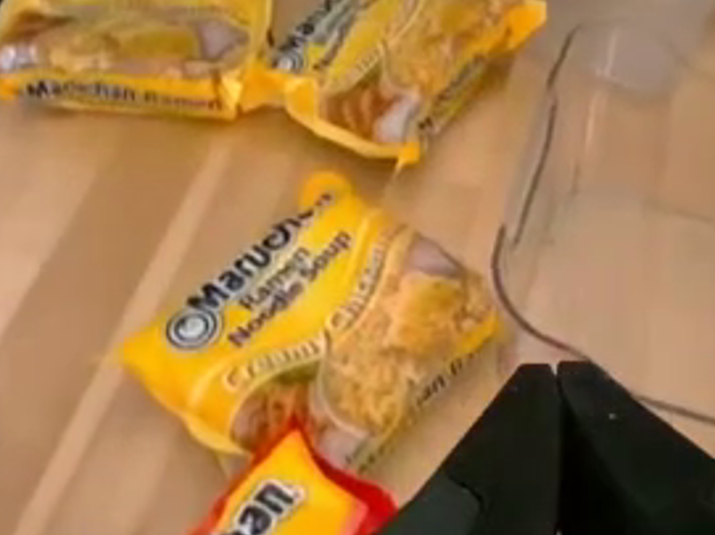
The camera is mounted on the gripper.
**Question:** What's the distance from my viewpoint to the yellow packet @ <331, 322>?
A) 16 centimeters B) 36 centimeters C) 24 centimeters
**Answer:** B)

**Question:** What's the distance from my viewpoint to pixel <634, 225>?
A) 22 centimeters B) 42 centimeters
**Answer:** B)

**Question:** What's the distance from my viewpoint to pixel <449, 54>?
A) 12 centimeters B) 43 centimeters C) 22 centimeters D) 6 centimeters
**Answer:** B)

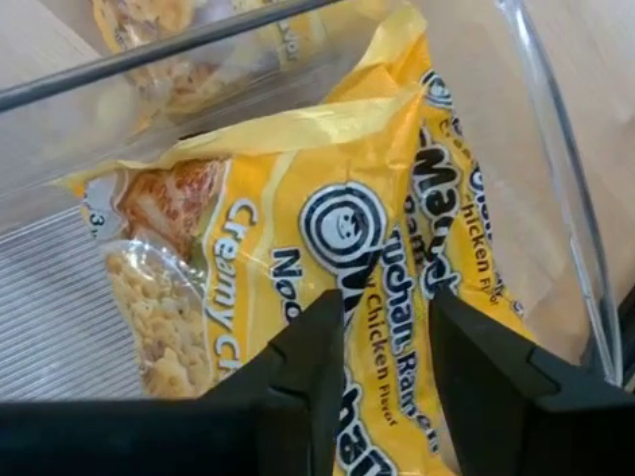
**Question:** What's the distance from my viewpoint to the yellow packet @ <326, 228>?
A) 21 centimeters B) 39 centimeters C) 11 centimeters
**Answer:** C)

**Question:** What's the distance from my viewpoint to pixel <553, 89>?
A) 23 centimeters B) 47 centimeters C) 94 centimeters D) 11 centimeters
**Answer:** A)

**Question:** What's the distance from my viewpoint to pixel <224, 269>?
A) 2 centimeters B) 7 centimeters C) 12 centimeters D) 4 centimeters
**Answer:** C)

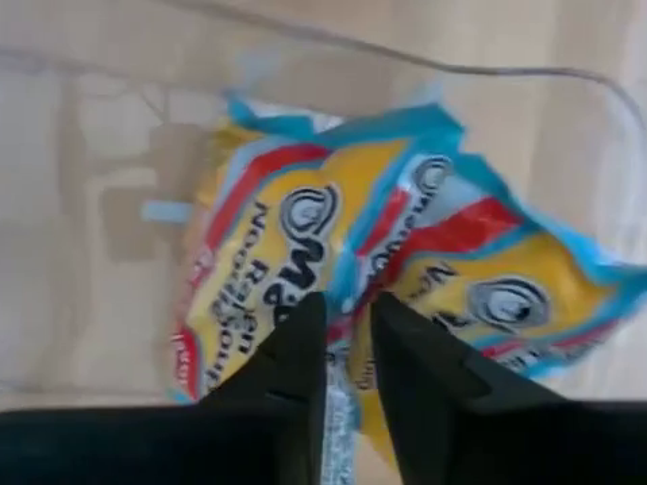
**Question:** What's the distance from my viewpoint to the blue-edged packets @ <423, 257>?
A) 21 centimeters B) 14 centimeters C) 10 centimeters
**Answer:** B)

**Question:** What's the distance from my viewpoint to pixel <567, 181>?
A) 18 centimeters B) 37 centimeters C) 53 centimeters D) 26 centimeters
**Answer:** D)

**Question:** What's the distance from my viewpoint to pixel <200, 100>?
A) 89 centimeters B) 42 centimeters C) 189 centimeters D) 20 centimeters
**Answer:** D)

